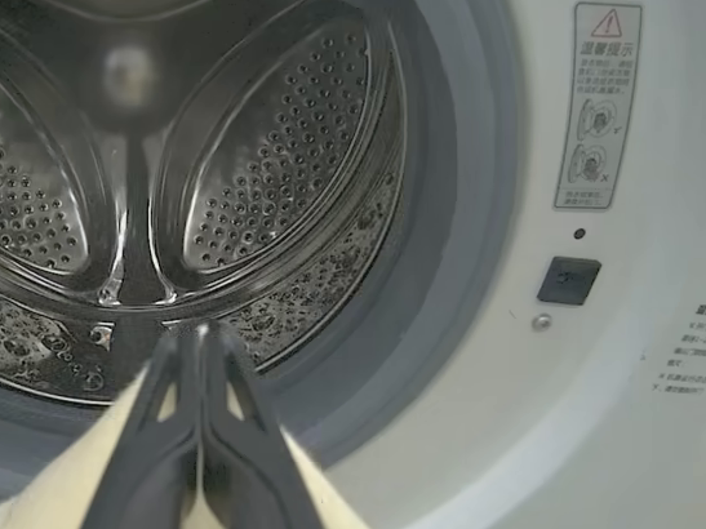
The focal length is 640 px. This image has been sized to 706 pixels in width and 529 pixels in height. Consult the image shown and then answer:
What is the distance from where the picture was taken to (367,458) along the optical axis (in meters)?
0.34

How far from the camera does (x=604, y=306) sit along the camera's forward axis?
0.32 metres

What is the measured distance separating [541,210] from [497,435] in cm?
12.2

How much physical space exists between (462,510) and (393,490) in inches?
1.44

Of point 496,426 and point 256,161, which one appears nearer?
point 496,426

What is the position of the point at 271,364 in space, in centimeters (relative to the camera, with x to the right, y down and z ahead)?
(-4.5, 5.7, 36.1)

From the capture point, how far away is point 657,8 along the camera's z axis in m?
0.25

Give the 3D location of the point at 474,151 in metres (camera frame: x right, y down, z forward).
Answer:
(0.045, -0.043, 0.259)

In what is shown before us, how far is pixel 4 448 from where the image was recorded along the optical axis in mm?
298

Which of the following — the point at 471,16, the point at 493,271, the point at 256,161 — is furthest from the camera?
the point at 256,161

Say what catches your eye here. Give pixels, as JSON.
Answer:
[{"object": "drum", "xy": [133, 97]}]

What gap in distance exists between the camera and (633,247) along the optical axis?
30.2cm

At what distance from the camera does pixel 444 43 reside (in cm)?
23.2

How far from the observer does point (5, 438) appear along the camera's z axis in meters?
0.30

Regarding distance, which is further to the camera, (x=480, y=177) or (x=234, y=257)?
(x=234, y=257)

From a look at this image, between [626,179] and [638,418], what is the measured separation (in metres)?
0.12

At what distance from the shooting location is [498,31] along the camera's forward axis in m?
0.24

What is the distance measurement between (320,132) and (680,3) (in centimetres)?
39.3
